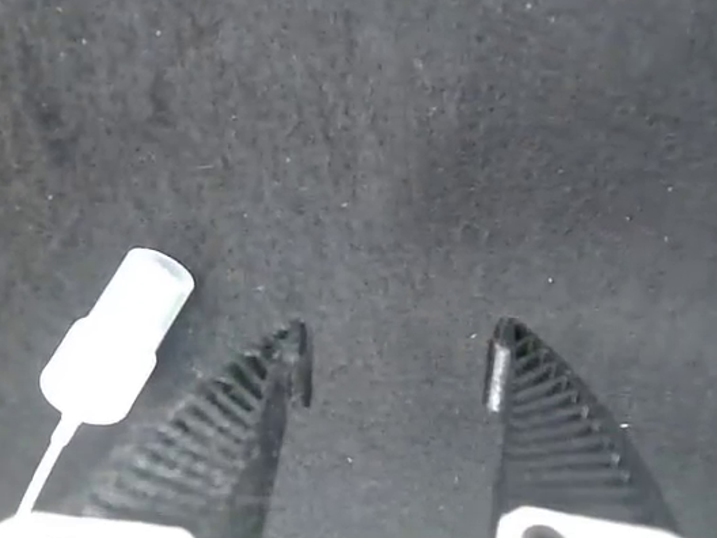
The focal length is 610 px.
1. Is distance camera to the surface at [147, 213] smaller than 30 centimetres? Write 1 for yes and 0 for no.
1
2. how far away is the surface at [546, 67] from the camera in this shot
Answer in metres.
Maybe 0.131 metres.
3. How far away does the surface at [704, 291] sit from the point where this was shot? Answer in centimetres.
That's 14.5 centimetres.
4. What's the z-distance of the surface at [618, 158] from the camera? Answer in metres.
It's 0.136 metres away.
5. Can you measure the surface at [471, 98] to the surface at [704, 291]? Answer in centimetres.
Straight line: 7.1 centimetres.
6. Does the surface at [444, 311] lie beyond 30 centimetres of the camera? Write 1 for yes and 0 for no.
0
